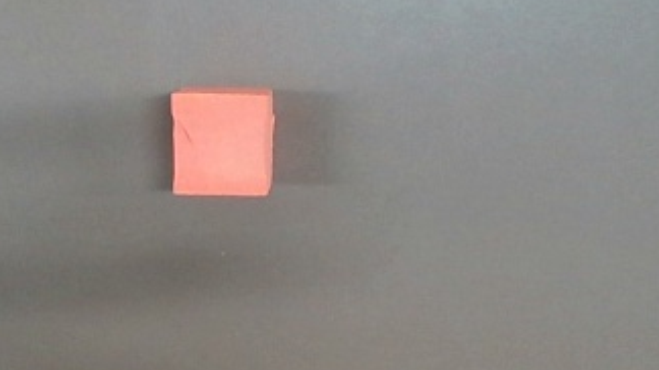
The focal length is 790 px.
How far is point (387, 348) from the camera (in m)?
0.57
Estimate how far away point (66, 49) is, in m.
0.53
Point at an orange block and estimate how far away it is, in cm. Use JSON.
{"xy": [220, 125], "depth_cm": 49.3}
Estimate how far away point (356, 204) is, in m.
0.55
